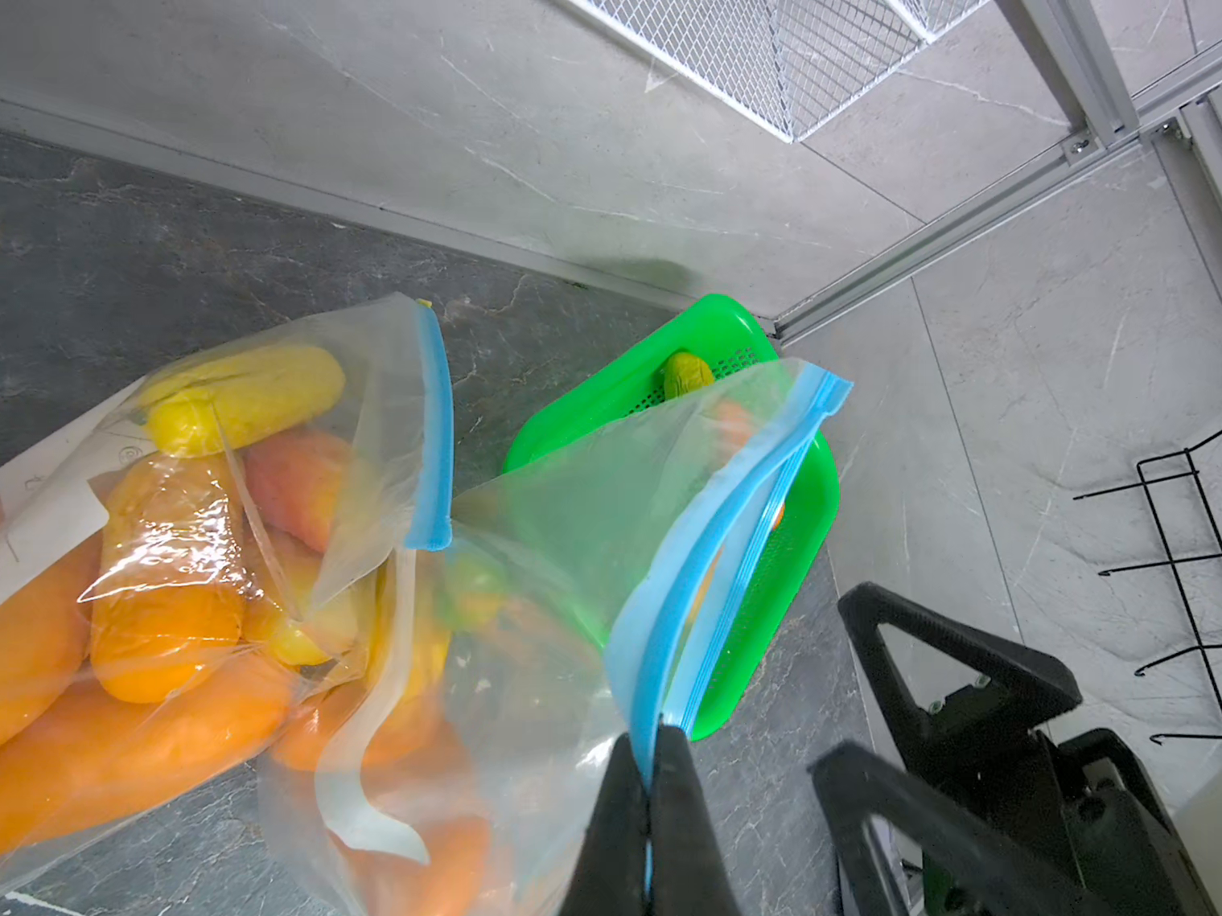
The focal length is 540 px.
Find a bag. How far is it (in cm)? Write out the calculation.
Pixel: (128, 594)
Opposite edges: (49, 439), (233, 765)
Apparent span = √((233 − 49)² + (765 − 439)²) = 374 px
Physical span ≈ 15.7 cm
Depth = focal length × physical span ÷ apparent span = 540 × 15.7 ÷ 374 = 22.7 cm
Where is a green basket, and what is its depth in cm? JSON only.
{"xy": [712, 330], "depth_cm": 57.2}
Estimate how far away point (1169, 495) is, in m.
0.537
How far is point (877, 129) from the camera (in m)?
0.510
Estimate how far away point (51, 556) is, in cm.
18.2
